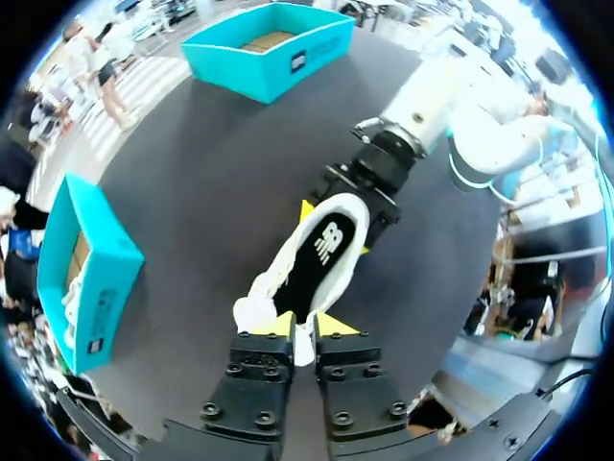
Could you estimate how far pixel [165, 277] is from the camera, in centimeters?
31.0
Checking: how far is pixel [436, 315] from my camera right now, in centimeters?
32.4
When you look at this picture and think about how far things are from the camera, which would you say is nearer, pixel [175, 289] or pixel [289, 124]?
pixel [175, 289]
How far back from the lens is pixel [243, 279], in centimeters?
31.9
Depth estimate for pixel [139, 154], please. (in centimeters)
34.5
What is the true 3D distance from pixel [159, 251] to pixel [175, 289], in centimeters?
8.0
